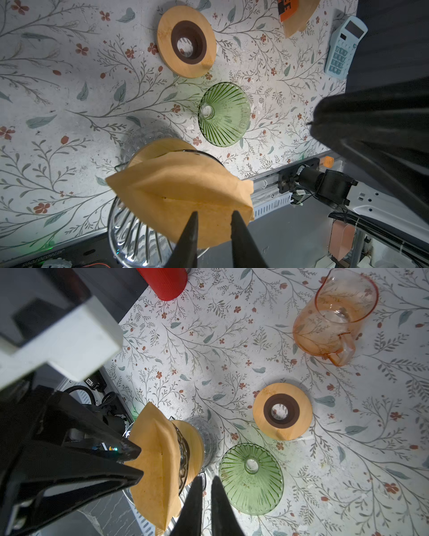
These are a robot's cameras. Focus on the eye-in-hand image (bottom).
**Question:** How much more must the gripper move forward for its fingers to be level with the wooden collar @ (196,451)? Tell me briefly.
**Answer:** To be level with the wooden collar @ (196,451), the gripper must still advance 113 millimetres.

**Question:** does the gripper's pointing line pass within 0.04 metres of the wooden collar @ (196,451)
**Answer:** no

